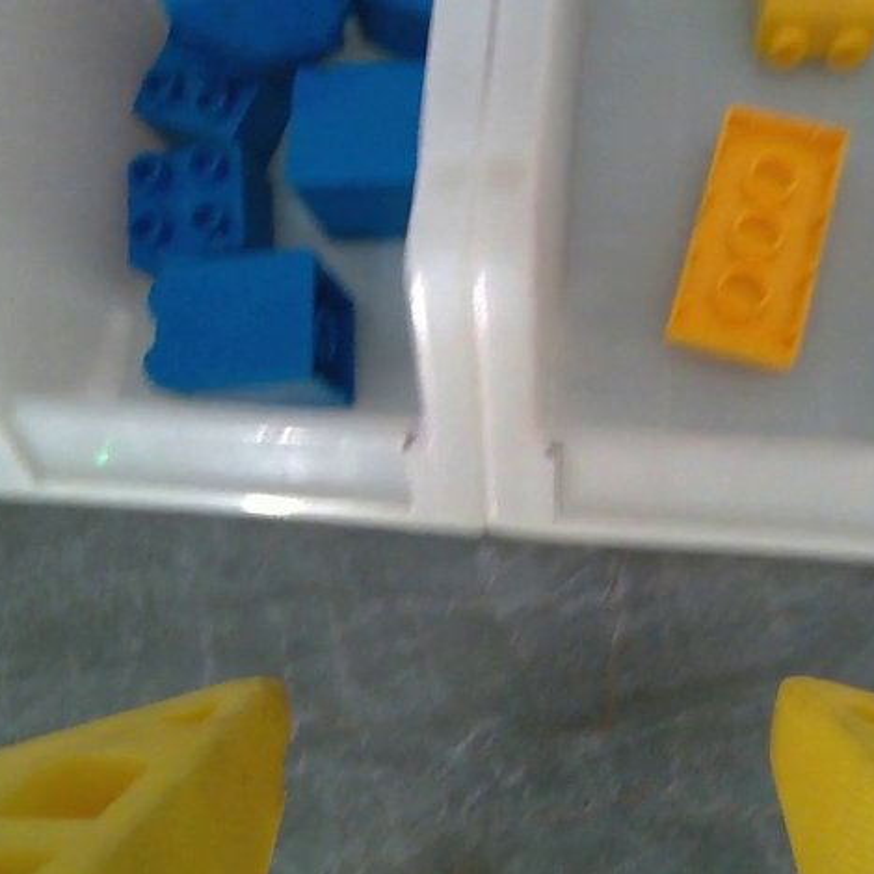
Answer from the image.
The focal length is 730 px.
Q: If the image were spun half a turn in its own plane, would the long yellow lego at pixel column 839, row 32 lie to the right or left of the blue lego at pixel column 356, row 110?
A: left
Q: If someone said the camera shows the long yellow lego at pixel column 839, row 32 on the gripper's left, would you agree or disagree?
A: disagree
